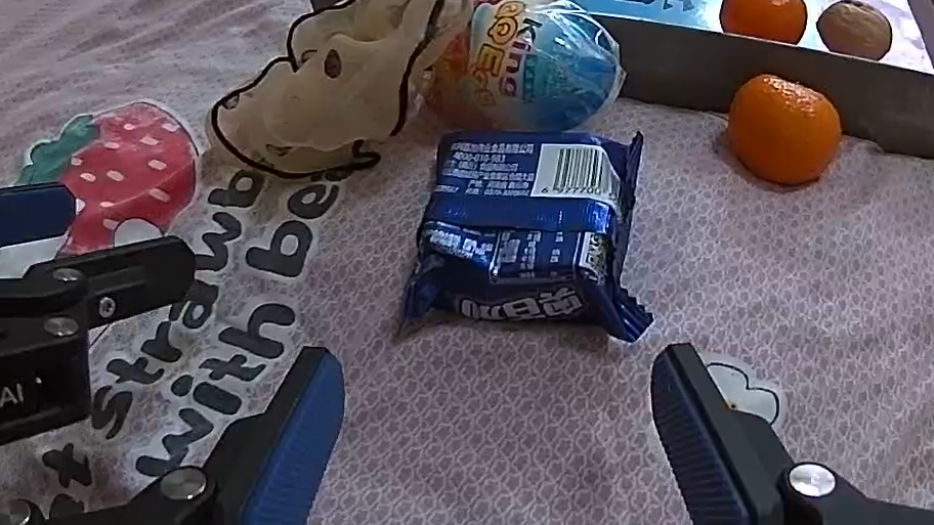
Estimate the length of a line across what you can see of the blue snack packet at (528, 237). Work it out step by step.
Physical size ~ 5.5 cm
Opposite edges: (527, 321), (530, 132)
Apparent size = sqrt((530 - 527)**2 + (321 - 132)**2) = 189 px
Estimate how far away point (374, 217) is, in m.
0.199
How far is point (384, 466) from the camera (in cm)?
14.6
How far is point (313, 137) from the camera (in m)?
0.185
